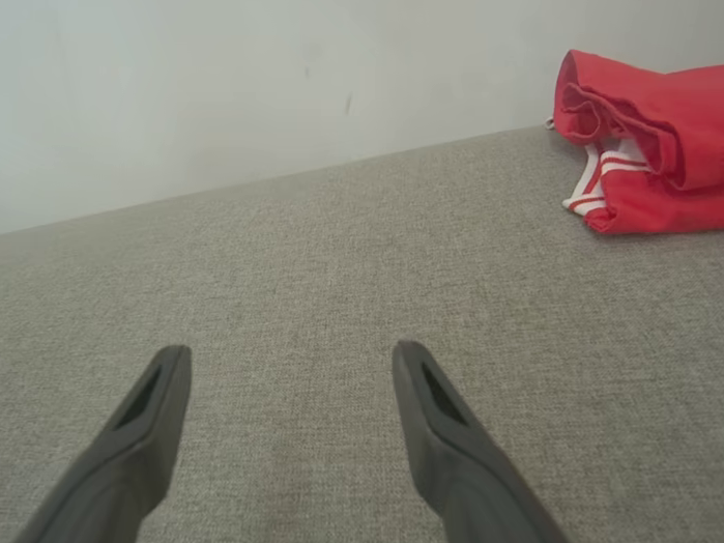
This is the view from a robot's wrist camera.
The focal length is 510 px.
[request] Can you tell how far the spot at pixel 302,362 is from the camera? Use millimeters.
[reply] The camera is 187 millimetres from the spot at pixel 302,362.
[request] How far off is the spot at pixel 507,27 from the spot at pixel 302,362? Use millimeters.
[reply] approx 392 millimetres
[request] Compute the depth of the spot at pixel 20,143 in camera coordinates. Use millimeters.
[reply] The spot at pixel 20,143 sits about 532 millimetres away.
[request] How far into the scene is the spot at pixel 507,27, counting from the camera? Use millimeters.
[reply] Looks like 460 millimetres.
